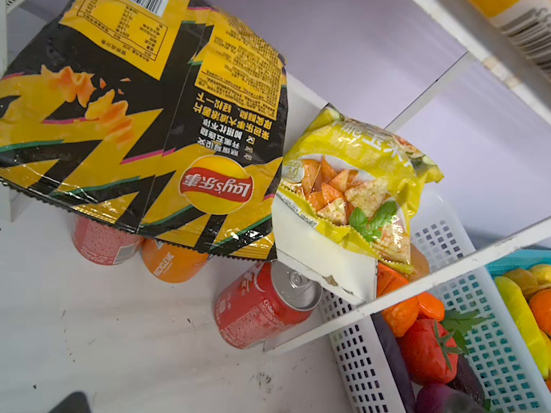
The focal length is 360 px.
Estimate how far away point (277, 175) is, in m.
0.254
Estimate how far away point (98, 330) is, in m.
0.321
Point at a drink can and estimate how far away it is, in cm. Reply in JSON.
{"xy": [271, 298], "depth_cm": 30.1}
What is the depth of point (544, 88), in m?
0.140
